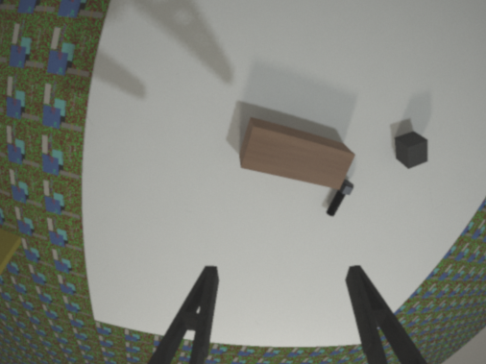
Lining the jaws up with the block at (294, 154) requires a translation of 1.3 centimetres right and 1.8 centimetres up.
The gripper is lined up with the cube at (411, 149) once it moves 12.6 centimetres right and 1.8 centimetres up.
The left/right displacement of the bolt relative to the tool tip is 6.2 centimetres right.
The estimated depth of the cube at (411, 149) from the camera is 22.7 centimetres.
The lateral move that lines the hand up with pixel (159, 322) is 16.4 centimetres left.
